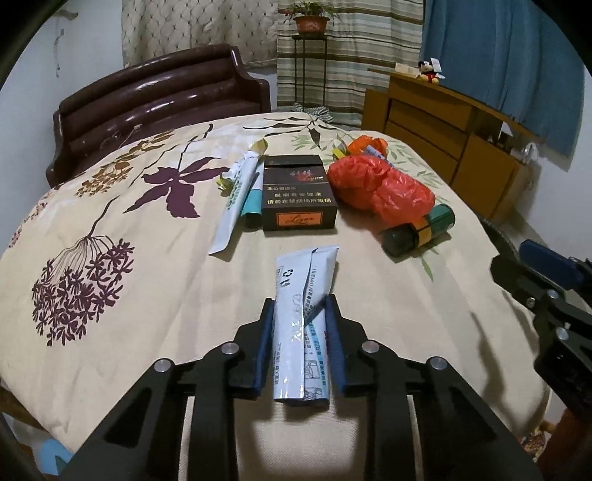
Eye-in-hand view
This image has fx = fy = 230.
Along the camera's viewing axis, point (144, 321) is 11.4 centimeters out.
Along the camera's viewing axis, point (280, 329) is 9.6 centimeters out.
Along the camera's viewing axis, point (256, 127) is 37.5 centimeters out.
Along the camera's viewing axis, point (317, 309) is 10.7 centimeters out.
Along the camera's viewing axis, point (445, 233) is 17.1 centimeters out.
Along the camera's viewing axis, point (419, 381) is 6.1 centimeters out.
